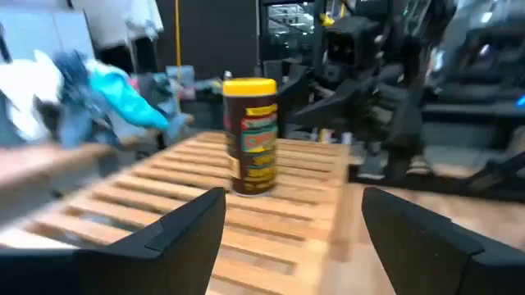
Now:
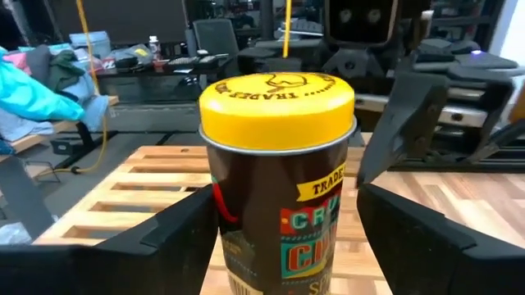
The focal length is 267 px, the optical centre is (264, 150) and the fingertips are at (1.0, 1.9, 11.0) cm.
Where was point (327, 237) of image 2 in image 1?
[264, 136]
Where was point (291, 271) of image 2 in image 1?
[246, 148]
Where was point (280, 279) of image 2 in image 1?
[242, 152]
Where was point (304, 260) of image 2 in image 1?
[251, 143]
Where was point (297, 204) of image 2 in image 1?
[246, 116]
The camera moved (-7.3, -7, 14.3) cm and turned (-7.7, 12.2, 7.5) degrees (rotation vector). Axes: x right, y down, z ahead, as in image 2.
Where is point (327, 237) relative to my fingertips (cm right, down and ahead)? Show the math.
In image 1: (264, 136)
Lens distortion: small
With the camera's turn undone = (264, 136) rotated by (7.7, -12.2, -7.5) degrees = (202, 103)
Parallax in y = 103 - 237 = -134 px
Pixels from centre = 103 - 150 = -47 px
Depth = (focal length * move down - pixels from centre * move ahead) / parallax = (267 * (-7) - (-47) * 14.3) / (-134) = (-1869 - (-672.1)) / (-134) = -1196.9 / (-134) = 8.9 cm
Right of the camera = (x - centre x) * depth / focal length = (327 - 264) * 8.9 / 267 = 2.1 cm
Down from the camera = (y - centre y) * depth / focal length = (237 - 150) * 8.9 / 267 = 2.9 cm
Offset = (right, down, depth) - fingertips = (2.1, 2.9, 8.9) - (1.0, 1.9, 11.0) = (1.1, 1.0, -2.1) cm
If I closed now, would that point be between the fingertips? yes
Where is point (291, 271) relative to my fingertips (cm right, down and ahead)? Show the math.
In image 1: (246, 148)
Lens distortion: small
With the camera's turn undone = (246, 148) rotated by (7.7, -12.2, -7.5) degrees = (184, 117)
Parallax in y = 117 - 271 = -154 px
Pixels from centre = 117 - 150 = -33 px
Depth = (focal length * move down - pixels from centre * move ahead) / parallax = (267 * (-7) - (-33) * 14.3) / (-154) = (-1869 - (-471.9)) / (-154) = -1397.1 / (-154) = 9.1 cm
Right of the camera = (x - centre x) * depth / focal length = (291 - 264) * 9.1 / 267 = 0.9 cm
Down from the camera = (y - centre y) * depth / focal length = (271 - 150) * 9.1 / 267 = 4.1 cm
Offset = (right, down, depth) - fingertips = (0.9, 4.1, 9.1) - (1.0, 1.9, 11.0) = (-0.1, 2.2, -1.9) cm
If I closed now, would that point be between the fingertips? maybe
